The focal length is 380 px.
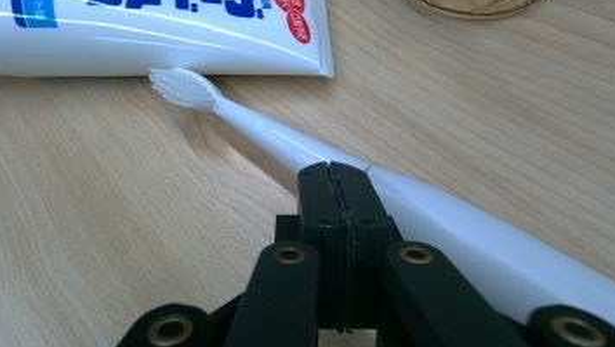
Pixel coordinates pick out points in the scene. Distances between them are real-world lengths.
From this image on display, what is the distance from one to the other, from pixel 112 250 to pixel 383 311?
0.09 metres

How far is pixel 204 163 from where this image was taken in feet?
0.44

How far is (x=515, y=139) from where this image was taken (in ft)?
0.42

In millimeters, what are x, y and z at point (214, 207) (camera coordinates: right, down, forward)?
(-31, 11, 125)

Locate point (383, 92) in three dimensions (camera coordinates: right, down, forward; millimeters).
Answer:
(28, -30, 140)

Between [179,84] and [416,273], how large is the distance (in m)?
0.11

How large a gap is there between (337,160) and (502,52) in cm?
8.8

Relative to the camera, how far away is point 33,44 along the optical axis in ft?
0.43

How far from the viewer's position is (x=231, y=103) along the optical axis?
5.33 inches

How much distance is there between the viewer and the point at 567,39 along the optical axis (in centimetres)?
14.4

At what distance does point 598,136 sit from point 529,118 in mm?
21

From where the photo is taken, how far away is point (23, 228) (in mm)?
127

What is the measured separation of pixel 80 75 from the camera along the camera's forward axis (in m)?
0.15

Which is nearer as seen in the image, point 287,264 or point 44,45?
point 287,264

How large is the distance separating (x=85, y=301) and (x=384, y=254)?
9.7cm

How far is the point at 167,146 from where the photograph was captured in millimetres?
137

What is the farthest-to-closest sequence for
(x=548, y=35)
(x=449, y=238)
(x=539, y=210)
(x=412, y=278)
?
(x=548, y=35), (x=539, y=210), (x=449, y=238), (x=412, y=278)

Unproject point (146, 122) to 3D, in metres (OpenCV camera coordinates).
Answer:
(-0.062, -0.020, 0.143)

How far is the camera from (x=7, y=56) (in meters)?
0.13

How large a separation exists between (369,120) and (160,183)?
77 millimetres

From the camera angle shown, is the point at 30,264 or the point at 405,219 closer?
the point at 405,219

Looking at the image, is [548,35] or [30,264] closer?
[30,264]

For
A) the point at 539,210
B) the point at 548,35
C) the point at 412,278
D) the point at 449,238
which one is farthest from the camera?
the point at 548,35
